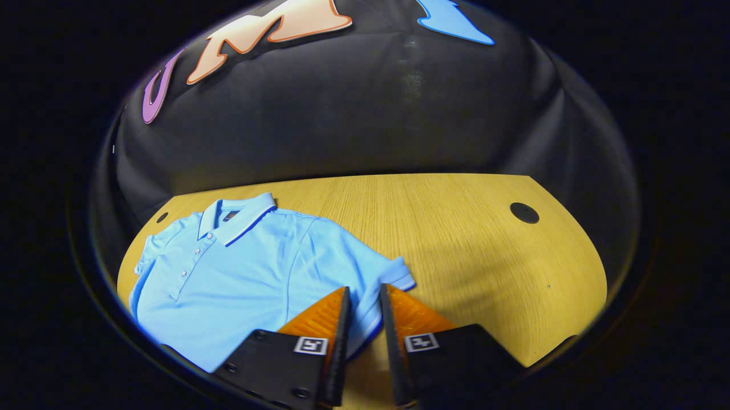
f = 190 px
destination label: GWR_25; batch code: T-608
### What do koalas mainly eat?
Koalas mainly eat eucalyptus leaves.

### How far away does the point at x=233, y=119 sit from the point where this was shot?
Its depth is about 24.5 centimeters.

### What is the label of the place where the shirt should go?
The shirt should go to the place labelled GWR_25.

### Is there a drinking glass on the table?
No, there isn't.

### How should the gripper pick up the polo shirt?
Pinch a fold of the fabric gently and lift it slowly so it doesn't snag or stretch.

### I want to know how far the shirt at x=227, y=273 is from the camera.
17.0 centimeters, roughly.

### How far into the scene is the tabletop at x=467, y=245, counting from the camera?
I'd estimate 17.6 centimeters.

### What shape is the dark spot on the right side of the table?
Round.

